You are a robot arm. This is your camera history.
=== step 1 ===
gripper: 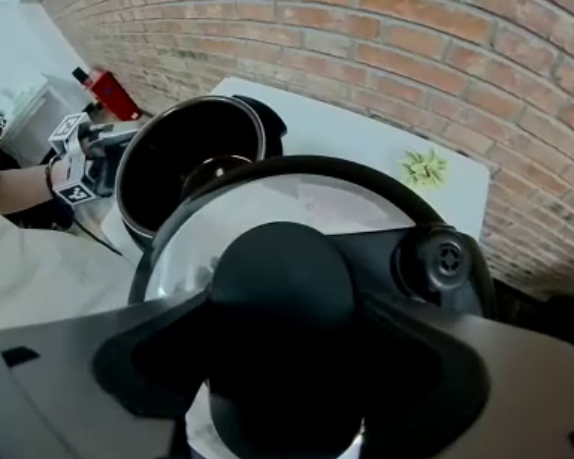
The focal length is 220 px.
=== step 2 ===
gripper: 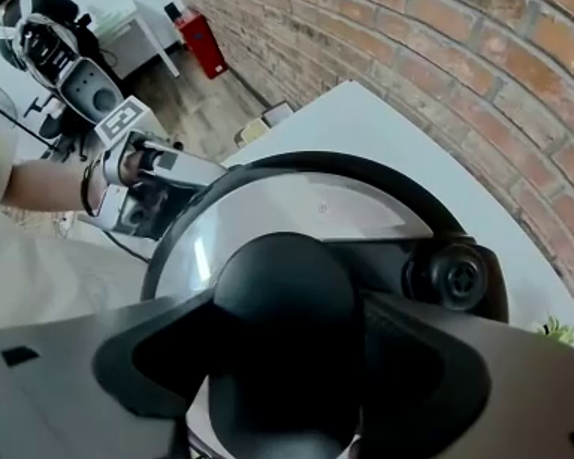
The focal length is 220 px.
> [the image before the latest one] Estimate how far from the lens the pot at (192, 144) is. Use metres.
0.342 m
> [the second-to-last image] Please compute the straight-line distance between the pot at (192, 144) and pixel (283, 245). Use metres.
0.323 m
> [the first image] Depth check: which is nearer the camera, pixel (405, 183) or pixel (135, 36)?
Pixel (405, 183)
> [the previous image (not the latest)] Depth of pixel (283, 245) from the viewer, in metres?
0.102 m
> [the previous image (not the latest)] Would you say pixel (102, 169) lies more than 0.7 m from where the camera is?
No
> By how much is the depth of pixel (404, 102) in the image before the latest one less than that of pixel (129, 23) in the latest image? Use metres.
0.713 m
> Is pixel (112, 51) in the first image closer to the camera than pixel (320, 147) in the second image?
No
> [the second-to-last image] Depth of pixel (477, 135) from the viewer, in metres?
0.370 m
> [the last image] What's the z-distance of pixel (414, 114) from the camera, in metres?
0.394 m
